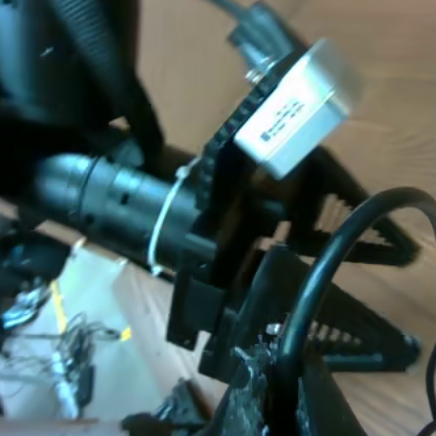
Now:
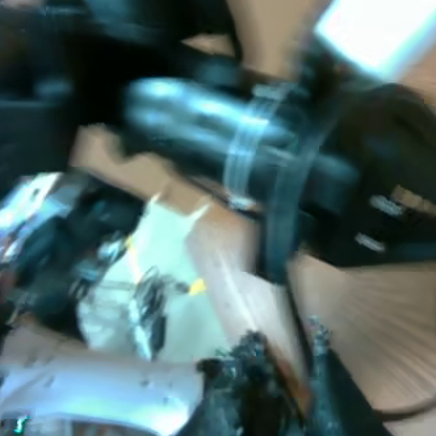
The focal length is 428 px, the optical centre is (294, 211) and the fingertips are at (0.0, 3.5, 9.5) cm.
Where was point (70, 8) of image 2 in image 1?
out of view
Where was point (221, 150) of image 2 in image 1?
[141, 226]
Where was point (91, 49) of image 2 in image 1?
[0, 125]
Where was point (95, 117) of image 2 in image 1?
[5, 191]
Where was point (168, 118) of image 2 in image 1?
[84, 195]
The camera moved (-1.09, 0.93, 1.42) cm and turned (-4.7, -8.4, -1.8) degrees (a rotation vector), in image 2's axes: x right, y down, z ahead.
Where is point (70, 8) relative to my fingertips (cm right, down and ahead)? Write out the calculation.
Same point in image 1: out of view, so can't triangulate
Depth ≈ 16.8 cm
Right of the camera ≈ -8.9 cm
Down from the camera ≈ -8.1 cm
From the fingertips = (right, down, depth) − fingertips = (-8.9, -8.1, 16.8) − (0.0, 3.5, 9.5) = (-8.9, -11.6, 7.3) cm
Is that point where the fingertips would close? no
